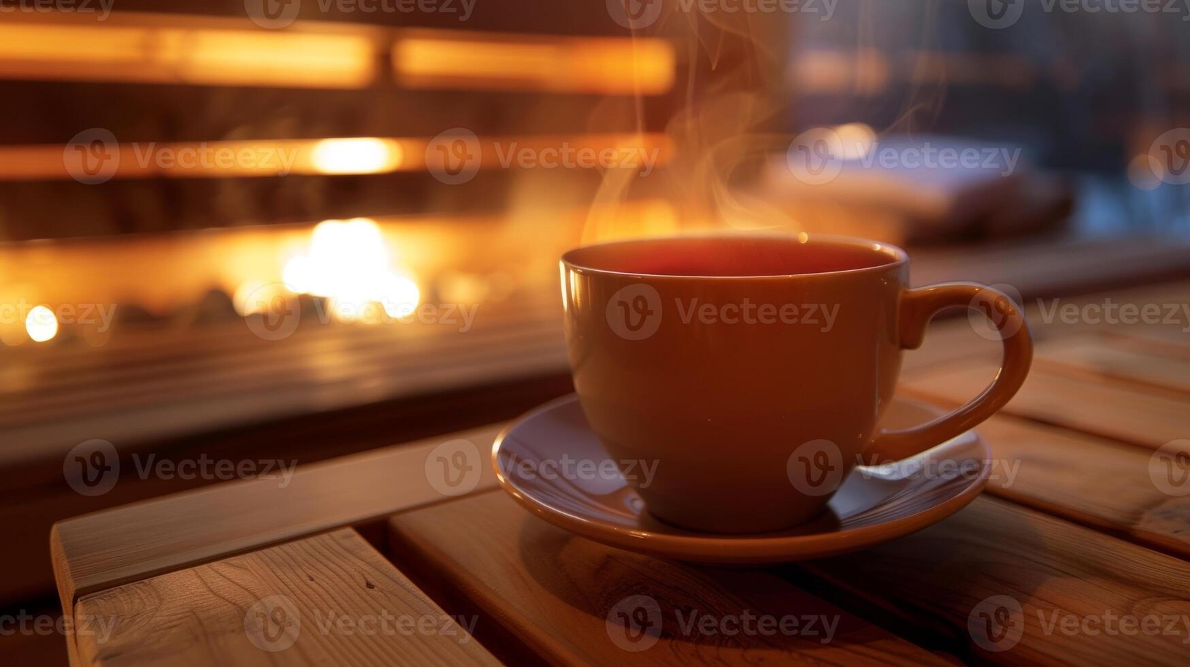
Q: Tell me the distance from the camera to the saucer rim at (x=738, y=543). Answer in centimetres. Answer in a sentence.
A: It's about 27.8 centimeters away.
Q: What's the distance to the ceramic cup at (x=758, y=367) from the camera position? Answer in centimetres. Tell me briefly.
A: About 29.8 centimeters from the camera.
Q: does point (x=616, y=364) exceed 21 centimeters in distance from the camera
Answer yes or no.
A: Yes.
Q: How much distance separates the camera from point (x=809, y=484)? Answer in centimetres. Tell me briefly.
A: About 31.3 centimeters from the camera.
Q: Need depth of point (x=1086, y=573) from the camera. Answer in centimetres. Answer in a sentence.
A: I'd estimate 30.1 centimeters.
Q: Work out how far point (x=394, y=531) is from the camera's viewpoint. Answer in centimetres. Tell me briefly.
A: Somewhere near 34.6 centimeters.
